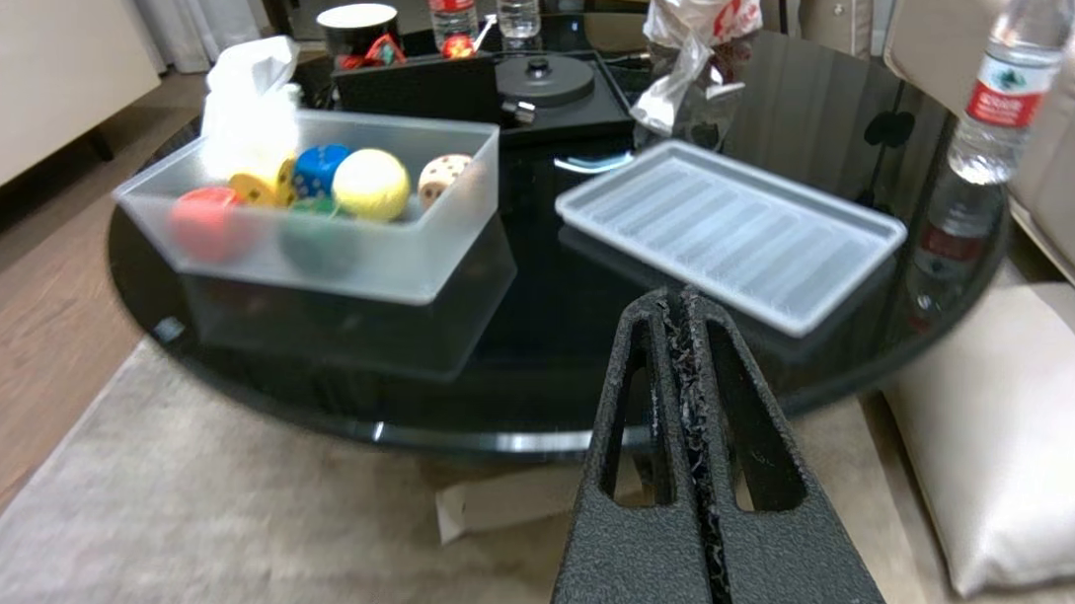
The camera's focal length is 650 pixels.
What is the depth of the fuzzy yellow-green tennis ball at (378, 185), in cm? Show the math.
True span ≈ 6.2 cm
Edge pixels: (335, 175), (409, 193)
Span in pixels = √((409 - 335)² + (193 - 175)²) = 76 px
Depth = focal length · true span / span in pixels = 650 · 6.2 / 76 = 53.0 cm
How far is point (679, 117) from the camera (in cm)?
75.5
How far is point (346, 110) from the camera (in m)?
0.643
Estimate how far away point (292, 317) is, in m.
0.491
